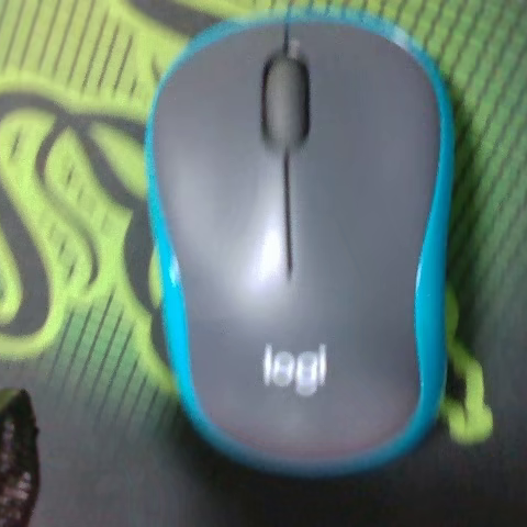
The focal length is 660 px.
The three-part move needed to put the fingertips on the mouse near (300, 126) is 0.1 inches to the right, 2.0 inches up and 0.9 inches forward.
